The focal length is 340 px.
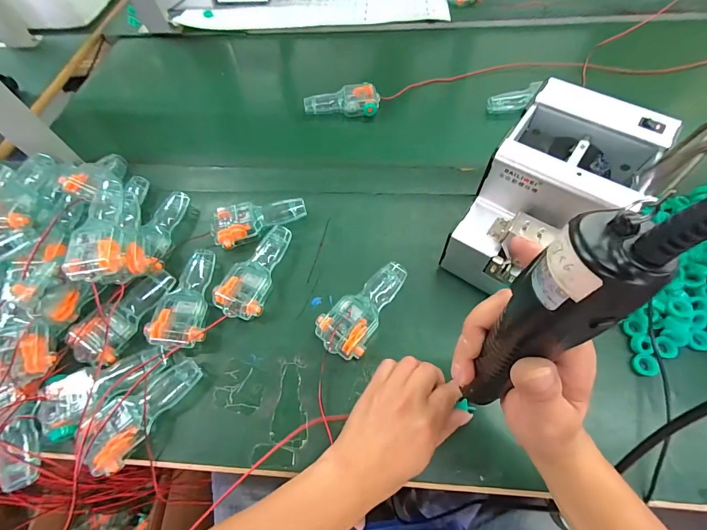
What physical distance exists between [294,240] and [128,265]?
7.51 inches

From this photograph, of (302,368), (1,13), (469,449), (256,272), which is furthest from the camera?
(1,13)

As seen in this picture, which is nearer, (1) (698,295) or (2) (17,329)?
(2) (17,329)

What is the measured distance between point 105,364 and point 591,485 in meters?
0.450

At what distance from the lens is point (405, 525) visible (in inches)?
29.66

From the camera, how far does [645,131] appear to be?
1.014 feet

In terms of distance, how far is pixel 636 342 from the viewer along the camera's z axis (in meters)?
0.358

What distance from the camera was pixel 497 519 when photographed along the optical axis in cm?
46.6

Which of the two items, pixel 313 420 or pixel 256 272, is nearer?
pixel 313 420

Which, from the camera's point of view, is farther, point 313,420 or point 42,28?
point 42,28

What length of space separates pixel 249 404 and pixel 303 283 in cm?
14.9

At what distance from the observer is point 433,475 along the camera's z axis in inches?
12.35

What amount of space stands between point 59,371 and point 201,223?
231 millimetres

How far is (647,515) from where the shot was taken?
22.3cm

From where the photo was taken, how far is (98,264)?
0.357m

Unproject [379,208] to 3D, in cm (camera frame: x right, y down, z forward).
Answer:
(3.5, -7.9, 47.1)

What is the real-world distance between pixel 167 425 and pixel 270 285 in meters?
0.182

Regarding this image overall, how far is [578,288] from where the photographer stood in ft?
0.424

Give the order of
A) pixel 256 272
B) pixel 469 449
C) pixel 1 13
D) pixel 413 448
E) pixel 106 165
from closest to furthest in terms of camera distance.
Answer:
pixel 413 448 → pixel 469 449 → pixel 256 272 → pixel 106 165 → pixel 1 13

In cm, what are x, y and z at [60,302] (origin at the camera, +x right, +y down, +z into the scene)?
(-31.9, 4.1, 36.6)

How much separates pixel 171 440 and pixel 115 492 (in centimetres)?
22.9

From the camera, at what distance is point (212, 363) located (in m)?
0.379

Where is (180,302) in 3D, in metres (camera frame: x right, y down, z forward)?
(-0.201, 0.043, 0.390)
